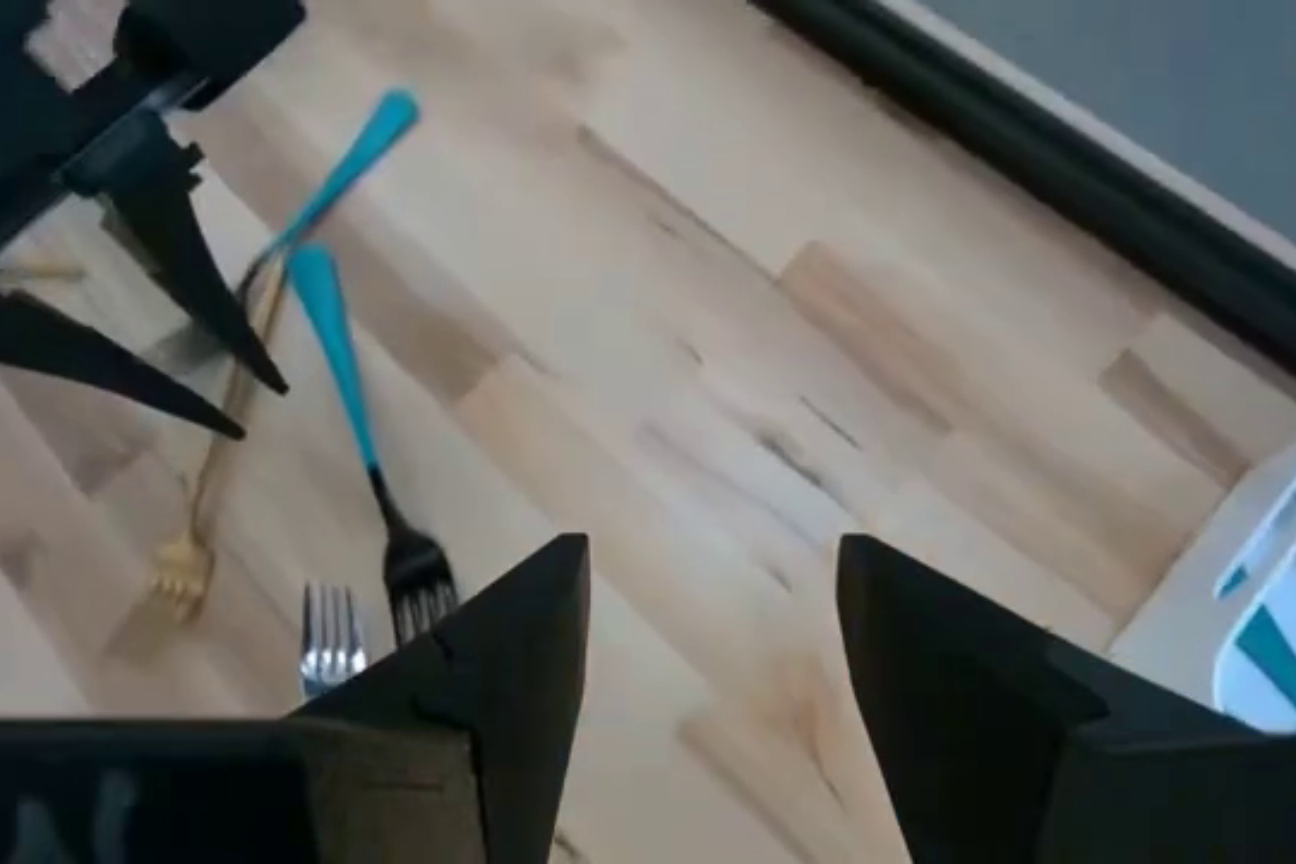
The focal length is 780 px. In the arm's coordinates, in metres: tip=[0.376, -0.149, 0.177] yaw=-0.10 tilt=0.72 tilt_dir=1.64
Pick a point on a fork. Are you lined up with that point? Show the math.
Fork: at (334, 658)
Where the gripper would land if lowered vertically: (753, 660)
Gap right in the image: about -0.156 m
Gap up in the image: about 0.001 m
Image right, in the arm's axes = (cos(yaw), sin(yaw)) = (cos(-0.10), sin(-0.10)) = (0.995, -0.100)
Image up, in the arm's axes = (-sin(yaw), cos(yaw)) = (0.100, 0.995)
Move = gap right * image right + gap up * image up = -0.156 * (0.995, -0.100) + 0.001 * (0.100, 0.995) = (-0.155, 0.017) m
New position = tip + move = (0.376, -0.149) + (-0.155, 0.017) = (0.221, -0.132) m
Length of the move = sqrt((-0.155)^2 + 0.017^2) = 0.156 m
Lined up (within 0.02 m)? 0.156 >= 0.02, so no
